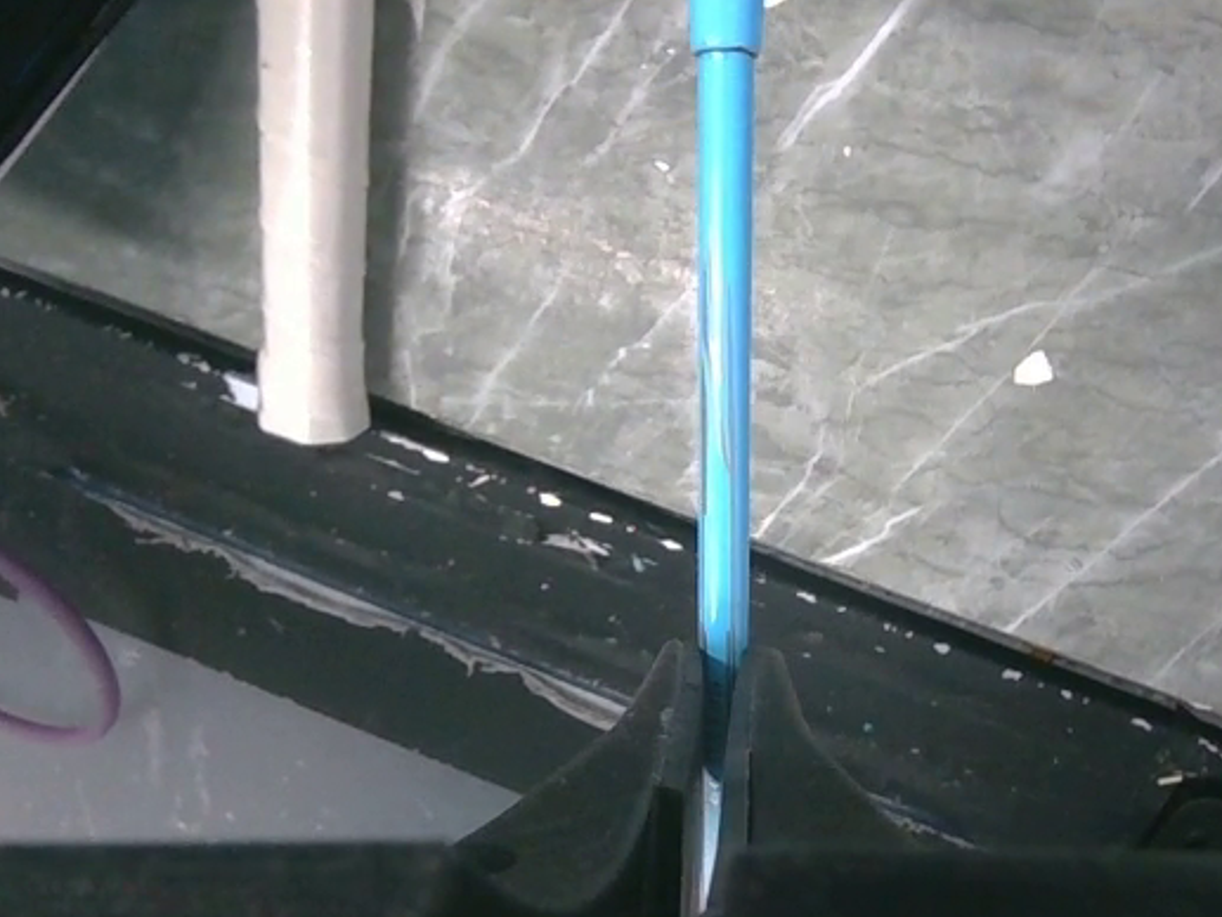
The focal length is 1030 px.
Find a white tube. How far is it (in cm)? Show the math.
Pixel: (339, 62)
Edges: (261, 206), (365, 206)
Apparent size = 365 - 261 = 104 px
Physical size ≈ 2.5 cm
Distance from the camera = focal length · physical size / apparent size = 1030 · 2.5 / 104 = 24.8 cm
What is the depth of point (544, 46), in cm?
24.8
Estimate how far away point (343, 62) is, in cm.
24.8
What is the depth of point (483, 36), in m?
0.250
